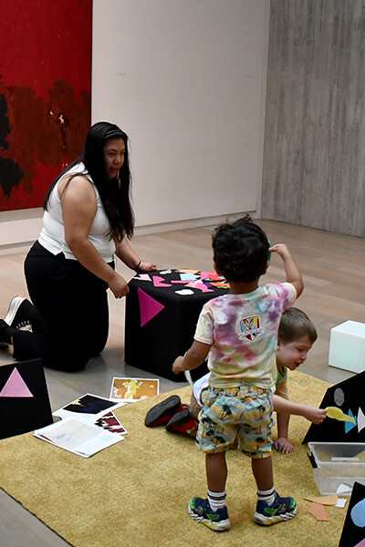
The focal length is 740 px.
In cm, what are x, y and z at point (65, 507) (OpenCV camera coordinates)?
(-34, 67, 214)

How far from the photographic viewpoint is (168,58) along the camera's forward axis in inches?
230

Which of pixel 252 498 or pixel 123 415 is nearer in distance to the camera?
pixel 252 498

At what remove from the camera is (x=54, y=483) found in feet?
7.42

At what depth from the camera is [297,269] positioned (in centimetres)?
217

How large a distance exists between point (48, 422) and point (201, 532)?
82cm

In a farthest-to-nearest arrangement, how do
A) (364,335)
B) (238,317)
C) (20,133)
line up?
(20,133), (364,335), (238,317)

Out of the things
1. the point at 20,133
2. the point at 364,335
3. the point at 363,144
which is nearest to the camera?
the point at 364,335

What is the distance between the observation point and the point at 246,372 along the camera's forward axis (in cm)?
194

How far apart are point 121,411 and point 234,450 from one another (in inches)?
18.9

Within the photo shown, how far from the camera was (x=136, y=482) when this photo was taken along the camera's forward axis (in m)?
2.29

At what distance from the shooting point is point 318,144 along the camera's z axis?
636 centimetres

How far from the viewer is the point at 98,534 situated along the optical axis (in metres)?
2.01

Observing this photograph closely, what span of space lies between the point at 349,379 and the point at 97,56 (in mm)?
3744

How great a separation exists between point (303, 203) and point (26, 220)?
2.54 meters

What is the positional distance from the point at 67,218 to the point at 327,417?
4.24 feet

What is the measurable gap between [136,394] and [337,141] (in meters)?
3.91

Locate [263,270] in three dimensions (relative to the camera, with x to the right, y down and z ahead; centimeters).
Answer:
(21, -1, 193)

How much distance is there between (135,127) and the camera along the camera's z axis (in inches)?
228

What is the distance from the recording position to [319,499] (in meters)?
2.22

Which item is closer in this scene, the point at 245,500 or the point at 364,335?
the point at 245,500

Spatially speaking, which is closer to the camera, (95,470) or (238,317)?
(238,317)

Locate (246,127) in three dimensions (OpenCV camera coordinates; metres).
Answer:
(0.58, -1.31, 6.65)
